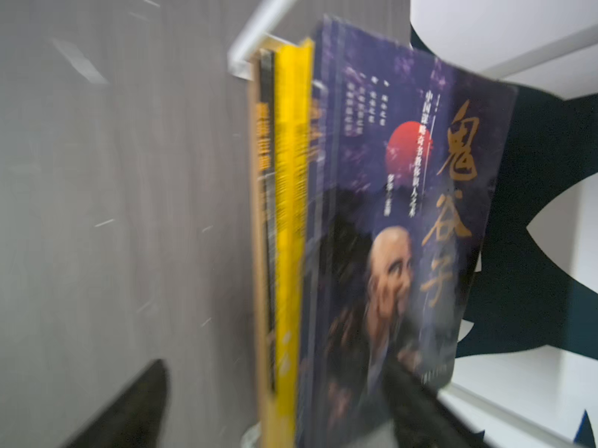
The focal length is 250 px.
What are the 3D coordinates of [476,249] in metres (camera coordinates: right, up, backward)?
(0.139, -0.019, -0.213)

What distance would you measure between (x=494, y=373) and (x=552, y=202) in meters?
0.199

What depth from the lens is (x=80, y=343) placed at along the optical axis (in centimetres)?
13.9

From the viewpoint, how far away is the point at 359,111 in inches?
5.46

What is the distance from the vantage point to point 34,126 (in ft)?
0.399

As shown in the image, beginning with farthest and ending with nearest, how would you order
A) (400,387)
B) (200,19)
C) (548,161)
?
(548,161) → (200,19) → (400,387)

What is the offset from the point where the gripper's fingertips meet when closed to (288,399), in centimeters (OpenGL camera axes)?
(0.2, -5.4, -6.7)

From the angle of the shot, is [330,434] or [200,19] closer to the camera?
[330,434]

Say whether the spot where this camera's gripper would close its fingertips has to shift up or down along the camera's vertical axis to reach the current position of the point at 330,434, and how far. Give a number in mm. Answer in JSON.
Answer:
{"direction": "down", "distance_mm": 61}

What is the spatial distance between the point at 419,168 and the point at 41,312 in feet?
0.768

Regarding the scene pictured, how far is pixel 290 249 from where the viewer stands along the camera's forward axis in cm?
15.3

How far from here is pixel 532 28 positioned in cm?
28.0

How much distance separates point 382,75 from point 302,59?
1.73 inches

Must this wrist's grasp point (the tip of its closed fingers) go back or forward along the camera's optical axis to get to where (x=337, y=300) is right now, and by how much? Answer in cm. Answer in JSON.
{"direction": "forward", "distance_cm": 4.8}

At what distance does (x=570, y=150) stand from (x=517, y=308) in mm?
162

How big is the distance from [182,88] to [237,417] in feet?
0.810

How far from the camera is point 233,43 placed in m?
0.186

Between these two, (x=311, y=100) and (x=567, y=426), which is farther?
(x=567, y=426)

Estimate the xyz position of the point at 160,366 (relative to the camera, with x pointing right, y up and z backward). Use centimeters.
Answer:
(-4.9, -4.7, -8.3)

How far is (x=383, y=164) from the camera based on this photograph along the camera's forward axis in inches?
5.99

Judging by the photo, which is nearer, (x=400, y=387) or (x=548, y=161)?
(x=400, y=387)

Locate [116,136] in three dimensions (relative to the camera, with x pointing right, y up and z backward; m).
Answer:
(-0.111, 0.050, -0.144)

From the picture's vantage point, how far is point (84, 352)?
14.0cm

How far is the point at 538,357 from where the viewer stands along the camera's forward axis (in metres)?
0.299

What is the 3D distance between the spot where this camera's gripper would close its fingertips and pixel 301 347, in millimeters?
48

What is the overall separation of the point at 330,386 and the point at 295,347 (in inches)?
1.06

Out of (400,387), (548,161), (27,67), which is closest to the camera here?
(400,387)
